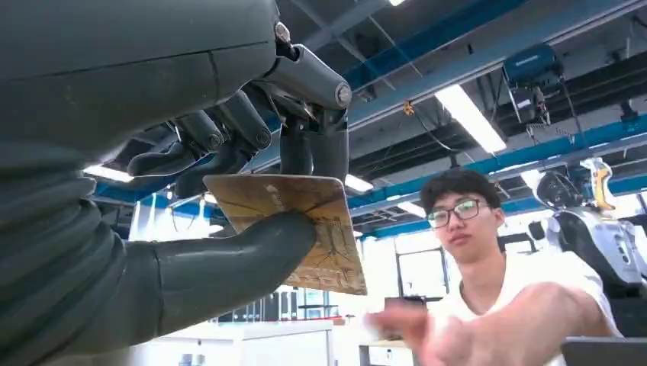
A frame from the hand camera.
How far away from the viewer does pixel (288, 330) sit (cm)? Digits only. 54.0
